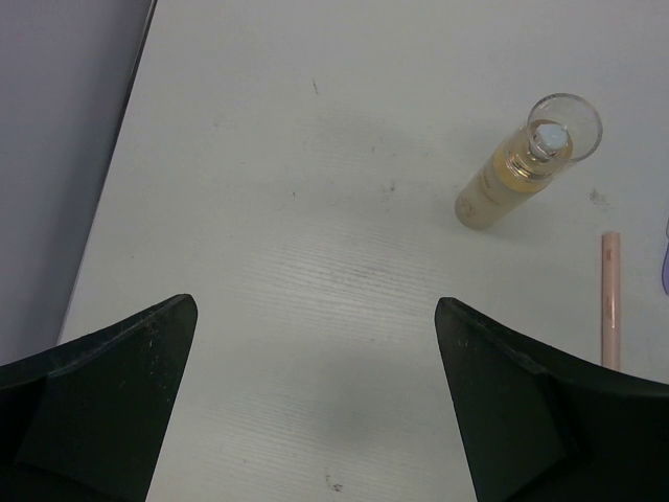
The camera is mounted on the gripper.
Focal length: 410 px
Along the viewing direction, how far away is point (31, 75)? (Unit: millimeters) A rough figure will do.
360 mm
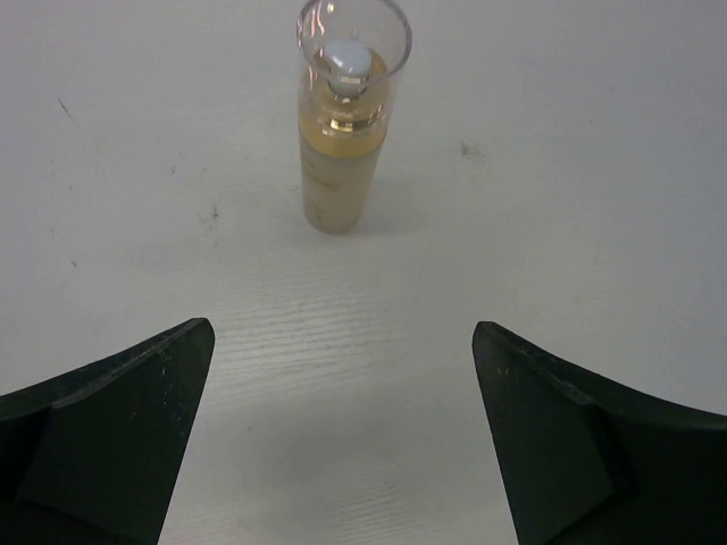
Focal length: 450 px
Along the viewing direction, how far away is point (536, 355)? (Unit: millimeters) A rough figure will do.
109 mm
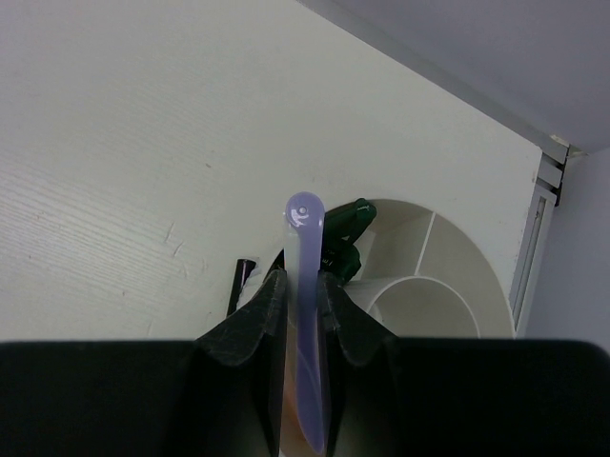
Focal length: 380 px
Along the viewing direction, how far away is point (138, 311)? (Unit: millimeters) A rough figure will do.
237 mm
